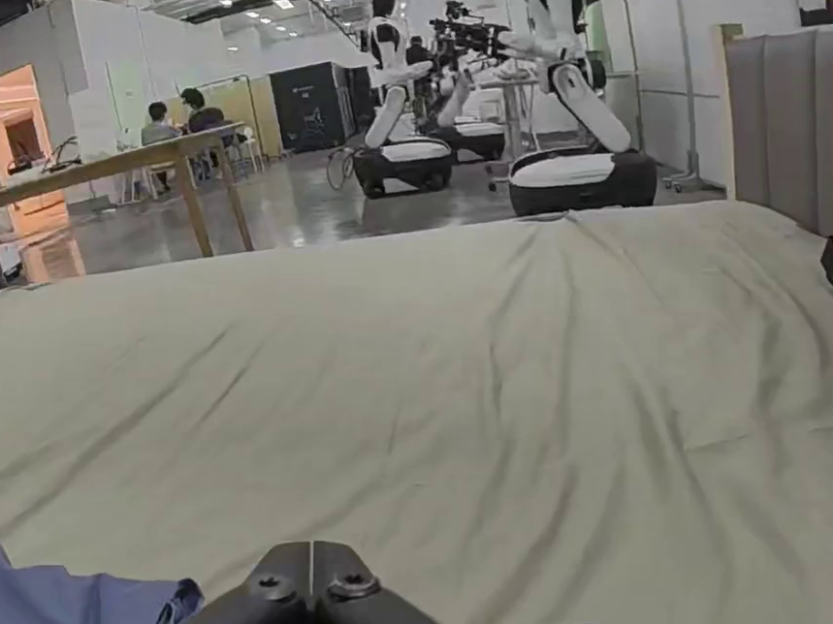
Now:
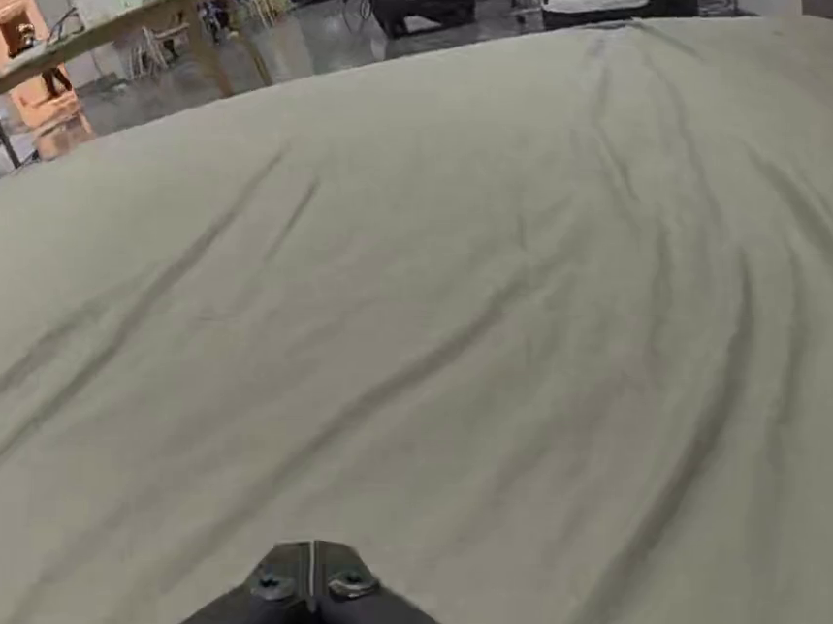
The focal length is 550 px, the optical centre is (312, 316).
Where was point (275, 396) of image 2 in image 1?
[171, 553]
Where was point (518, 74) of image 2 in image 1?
[445, 271]
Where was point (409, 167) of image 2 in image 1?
[324, 363]
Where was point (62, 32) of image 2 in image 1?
[61, 159]
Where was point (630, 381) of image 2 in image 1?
[436, 572]
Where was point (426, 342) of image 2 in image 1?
[290, 525]
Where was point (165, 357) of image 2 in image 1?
[96, 507]
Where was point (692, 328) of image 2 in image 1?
[503, 532]
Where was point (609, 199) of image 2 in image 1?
[476, 410]
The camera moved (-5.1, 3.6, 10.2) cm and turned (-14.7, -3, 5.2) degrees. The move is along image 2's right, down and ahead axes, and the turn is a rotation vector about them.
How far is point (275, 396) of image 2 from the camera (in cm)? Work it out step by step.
Same point in image 1: (171, 553)
Lens distortion: too large to triangulate
Depth ≈ 31.5 cm
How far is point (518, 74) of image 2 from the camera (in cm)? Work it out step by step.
Same point in image 1: (445, 271)
Lens distortion: too large to triangulate
Depth ≈ 69.6 cm
